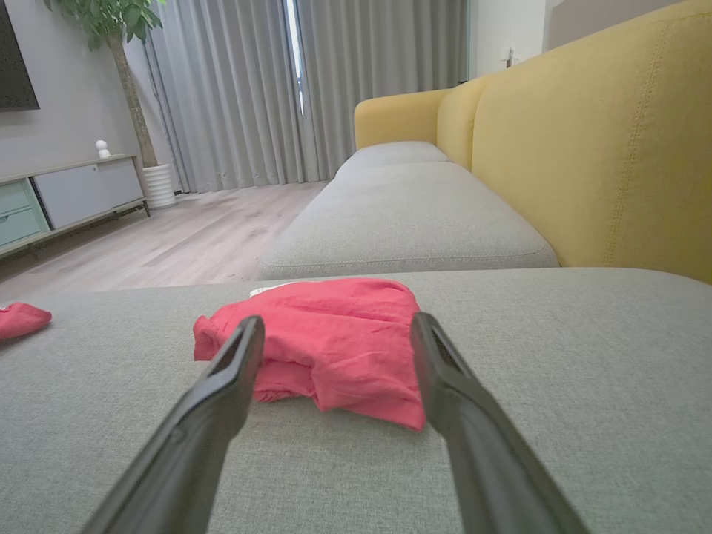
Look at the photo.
**Question:** Is the camera closer to the point at column 489, row 41 than to the point at column 340, row 417? Return a boolean.
**Answer:** False

**Question:** Please report how much more distance separates the camera from the point at column 414, row 62 than from the point at column 585, row 78. Give it in metres. Leave out the unit.
**Answer:** 2.74

**Question:** Which one is closer up, the point at column 219, row 217 or the point at column 242, row 76?
**Answer:** point at column 219, row 217

**Question:** how far away is the point at column 335, row 27 from the camera in this shot
Give it in metres. Leave out the unit.
**Answer:** 3.32

**Question:** How far is the point at column 414, row 62 from the point at column 219, row 217 (metres)? Leave out the unit.
**Answer:** 2.19

**Question:** Determine the distance from the point at column 340, row 417 to the point at column 335, row 27. Give it in metres. Leave out the unit.
**Answer:** 3.78

